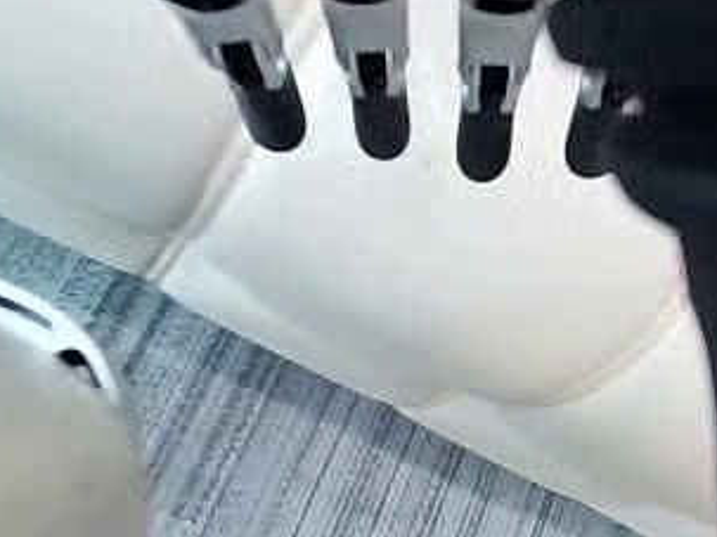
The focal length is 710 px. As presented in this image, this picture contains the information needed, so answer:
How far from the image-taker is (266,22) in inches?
6.44

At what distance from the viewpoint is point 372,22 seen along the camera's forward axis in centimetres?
17.5

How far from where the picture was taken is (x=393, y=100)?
0.708 ft

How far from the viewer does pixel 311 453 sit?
2.374 ft

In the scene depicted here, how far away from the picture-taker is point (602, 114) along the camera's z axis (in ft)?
0.479

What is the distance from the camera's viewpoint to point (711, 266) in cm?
5.5

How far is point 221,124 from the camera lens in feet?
1.084

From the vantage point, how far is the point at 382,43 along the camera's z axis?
18.5 centimetres

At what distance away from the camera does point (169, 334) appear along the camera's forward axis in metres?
0.689

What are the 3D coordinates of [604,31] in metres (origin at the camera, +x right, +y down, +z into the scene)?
(0.020, -0.019, 0.056)

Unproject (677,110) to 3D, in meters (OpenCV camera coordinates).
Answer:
(0.025, -0.012, 0.053)
